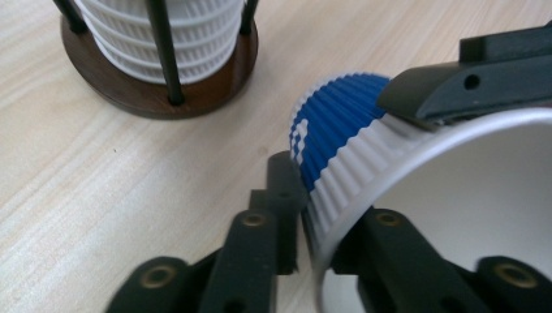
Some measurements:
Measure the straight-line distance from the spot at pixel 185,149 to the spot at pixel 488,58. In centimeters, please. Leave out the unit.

14.0

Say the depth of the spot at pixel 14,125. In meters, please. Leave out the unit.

0.141

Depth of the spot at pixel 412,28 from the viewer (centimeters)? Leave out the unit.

23.5

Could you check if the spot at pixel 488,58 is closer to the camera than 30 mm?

Nope

